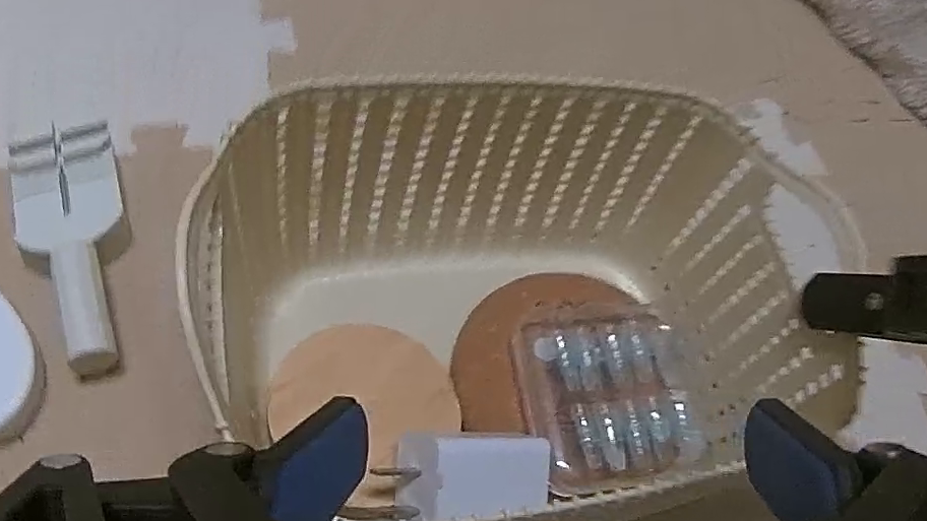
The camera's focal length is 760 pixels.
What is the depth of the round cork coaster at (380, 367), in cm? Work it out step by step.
Real size ≈ 6.7 cm
Edge pixels: (278, 367), (460, 421)
Size in the image = √((460 - 278)² + (421 - 367)²) = 190 px
Distance from the camera = focal length × real size / size in the image = 760 × 6.7 / 190 = 26.8 cm
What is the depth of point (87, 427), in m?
0.229
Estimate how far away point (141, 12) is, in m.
0.335
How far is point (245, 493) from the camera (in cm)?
8.8
